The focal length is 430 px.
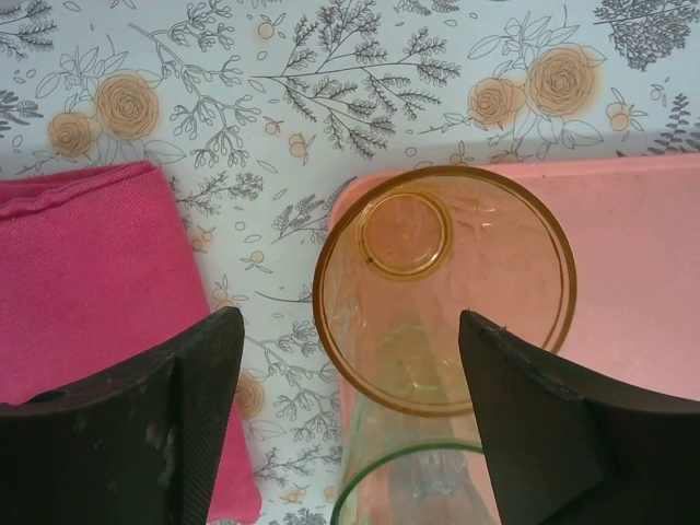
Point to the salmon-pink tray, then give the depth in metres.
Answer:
[634,275], 0.274 metres

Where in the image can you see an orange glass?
[443, 289]

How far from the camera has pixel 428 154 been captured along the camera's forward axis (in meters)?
0.262

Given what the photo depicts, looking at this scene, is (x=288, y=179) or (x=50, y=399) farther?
(x=288, y=179)

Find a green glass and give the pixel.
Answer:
[405, 481]

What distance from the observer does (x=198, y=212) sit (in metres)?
0.274

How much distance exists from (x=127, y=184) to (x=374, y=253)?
0.497 ft

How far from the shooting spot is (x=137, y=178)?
0.814ft

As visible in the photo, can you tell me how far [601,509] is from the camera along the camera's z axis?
6.8 centimetres

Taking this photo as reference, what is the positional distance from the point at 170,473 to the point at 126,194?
0.201 m

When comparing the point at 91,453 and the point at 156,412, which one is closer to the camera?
the point at 91,453

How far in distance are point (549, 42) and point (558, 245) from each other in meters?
0.120

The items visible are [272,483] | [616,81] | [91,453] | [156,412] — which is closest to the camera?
[91,453]

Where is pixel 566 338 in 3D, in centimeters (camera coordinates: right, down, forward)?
(14.7, 5.0, 28.4)

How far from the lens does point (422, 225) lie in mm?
264

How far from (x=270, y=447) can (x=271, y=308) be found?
0.108 m

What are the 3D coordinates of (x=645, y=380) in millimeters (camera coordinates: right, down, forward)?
(205, 80, 290)

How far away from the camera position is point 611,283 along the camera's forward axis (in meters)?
0.275

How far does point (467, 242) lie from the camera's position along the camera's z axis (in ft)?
0.883

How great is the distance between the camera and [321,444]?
312 millimetres
